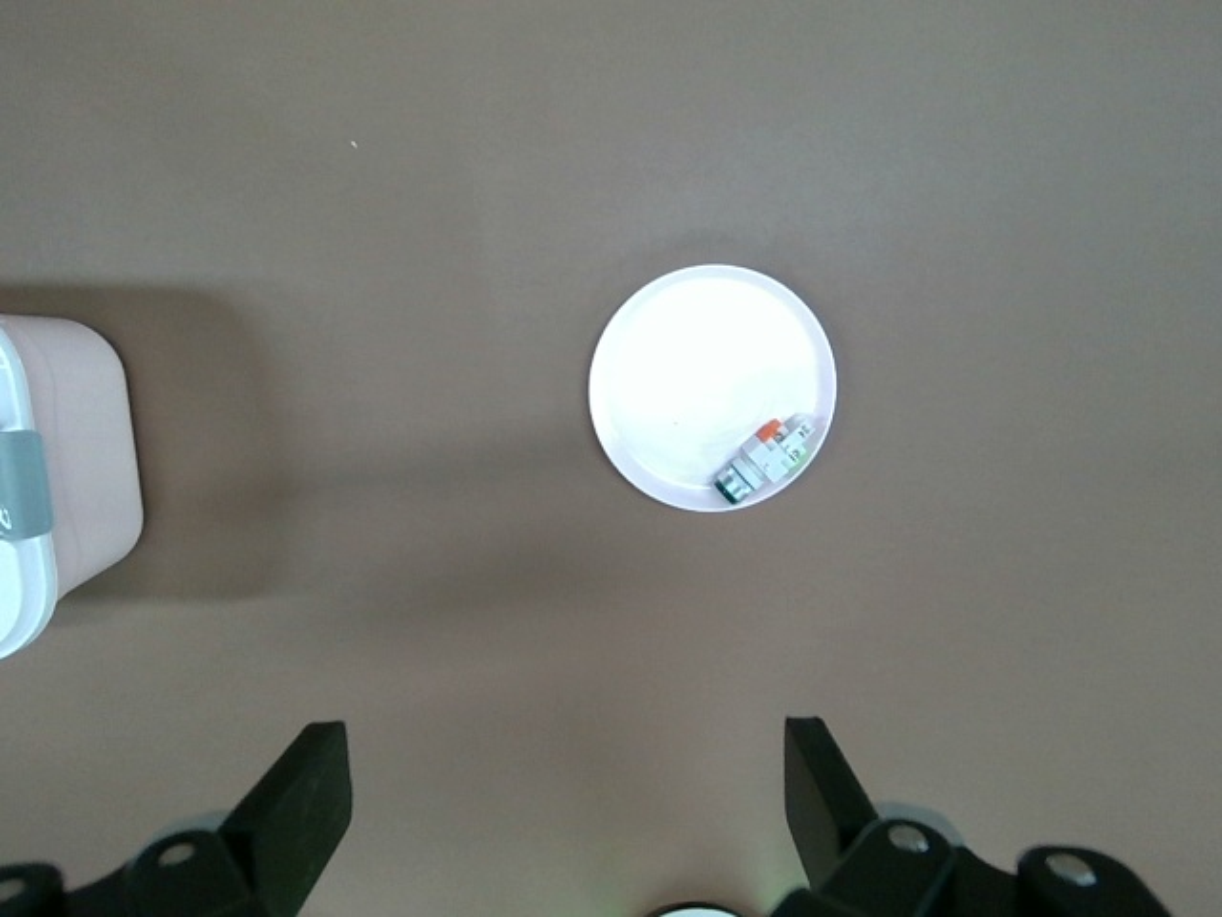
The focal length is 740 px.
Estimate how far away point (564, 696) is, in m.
0.62
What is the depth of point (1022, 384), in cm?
56.4
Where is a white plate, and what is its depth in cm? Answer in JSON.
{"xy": [715, 352], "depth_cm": 56.3}
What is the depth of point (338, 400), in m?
0.58
